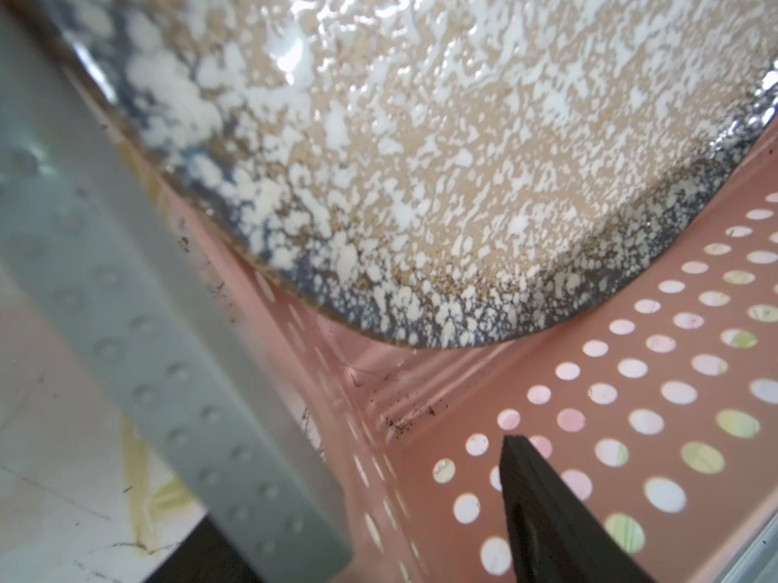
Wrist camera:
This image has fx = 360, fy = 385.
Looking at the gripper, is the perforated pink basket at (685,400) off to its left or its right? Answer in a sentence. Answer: To reach the perforated pink basket at (685,400), the hand has to go right.
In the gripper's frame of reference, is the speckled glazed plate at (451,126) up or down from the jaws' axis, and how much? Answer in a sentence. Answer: The up/down move of the end effector in its own frame that lines it up with the speckled glazed plate at (451,126) is 7.4 cm up.
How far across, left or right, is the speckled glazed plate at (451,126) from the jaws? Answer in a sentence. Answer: Taken left-right from the claw, the speckled glazed plate at (451,126) is located 1.4 cm to the right.
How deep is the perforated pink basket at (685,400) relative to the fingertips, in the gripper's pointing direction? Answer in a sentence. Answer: Moving straight along its axis, the tool tip reaches the level of the perforated pink basket at (685,400) after 2.1 cm.
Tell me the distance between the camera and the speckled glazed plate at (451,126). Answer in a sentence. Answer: Along the camera's viewing axis, the speckled glazed plate at (451,126) is 9.4 cm out.
